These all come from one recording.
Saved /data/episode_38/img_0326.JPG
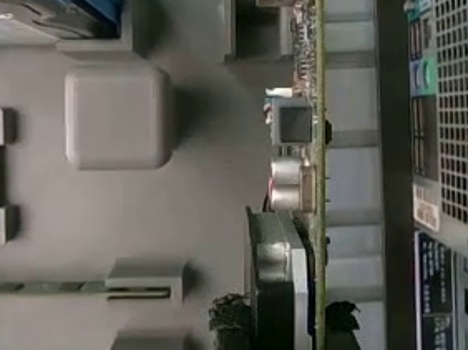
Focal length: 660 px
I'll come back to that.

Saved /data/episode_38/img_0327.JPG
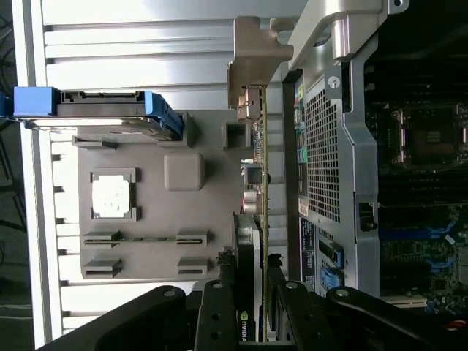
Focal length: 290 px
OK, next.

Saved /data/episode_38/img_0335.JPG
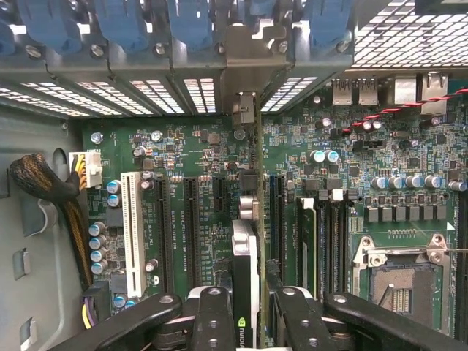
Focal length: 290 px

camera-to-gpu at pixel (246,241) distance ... 13.6 cm
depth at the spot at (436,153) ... 21.3 cm
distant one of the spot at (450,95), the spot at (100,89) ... the spot at (450,95)
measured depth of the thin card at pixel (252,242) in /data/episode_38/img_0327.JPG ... 13.6 cm
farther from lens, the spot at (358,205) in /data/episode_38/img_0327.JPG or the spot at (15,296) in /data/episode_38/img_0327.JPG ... the spot at (15,296) in /data/episode_38/img_0327.JPG
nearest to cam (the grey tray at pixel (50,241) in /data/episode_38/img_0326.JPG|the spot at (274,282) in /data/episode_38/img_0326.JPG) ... the spot at (274,282) in /data/episode_38/img_0326.JPG
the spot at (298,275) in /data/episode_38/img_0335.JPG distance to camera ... 21.3 cm
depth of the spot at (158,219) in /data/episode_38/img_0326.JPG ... 32.5 cm
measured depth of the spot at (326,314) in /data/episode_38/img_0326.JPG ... 14.6 cm
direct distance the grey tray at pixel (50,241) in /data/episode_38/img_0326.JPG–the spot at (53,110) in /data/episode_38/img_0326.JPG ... 6.4 cm
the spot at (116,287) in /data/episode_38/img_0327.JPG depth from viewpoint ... 36.4 cm
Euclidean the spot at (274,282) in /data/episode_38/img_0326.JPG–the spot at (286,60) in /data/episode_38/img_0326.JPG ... 19.6 cm
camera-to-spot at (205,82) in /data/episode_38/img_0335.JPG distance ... 11.5 cm
